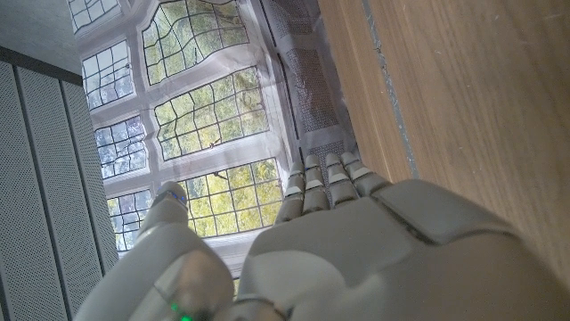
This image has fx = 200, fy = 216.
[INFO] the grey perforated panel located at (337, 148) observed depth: 53.2 centimeters
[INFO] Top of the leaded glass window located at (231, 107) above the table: 53.0 centimeters
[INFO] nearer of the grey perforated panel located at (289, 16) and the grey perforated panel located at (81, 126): The grey perforated panel located at (289, 16)
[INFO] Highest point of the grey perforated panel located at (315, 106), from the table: 11.2 centimeters
